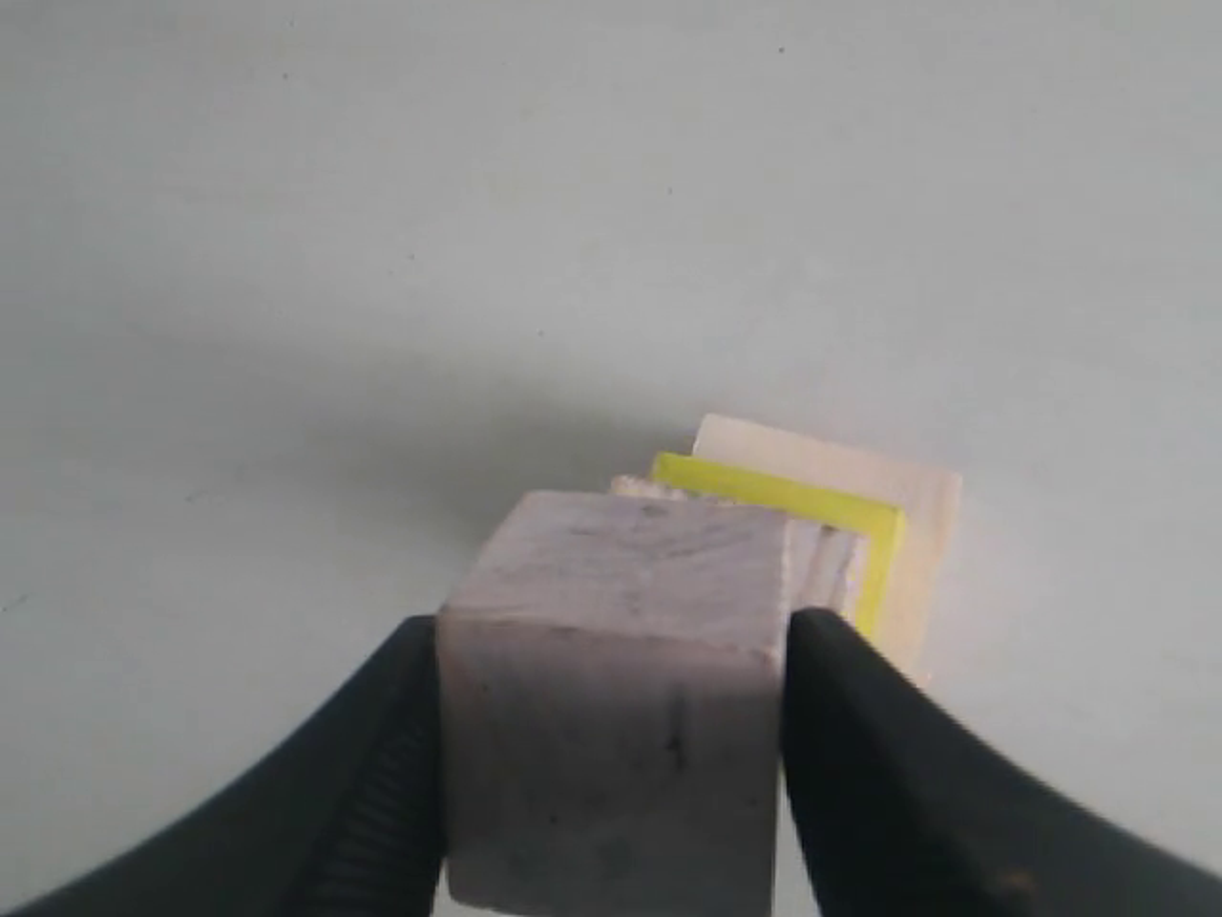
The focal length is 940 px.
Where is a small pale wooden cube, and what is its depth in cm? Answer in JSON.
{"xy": [613, 629], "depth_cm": 9.8}
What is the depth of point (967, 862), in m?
0.067
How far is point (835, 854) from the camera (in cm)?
9.9
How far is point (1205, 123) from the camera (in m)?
0.335
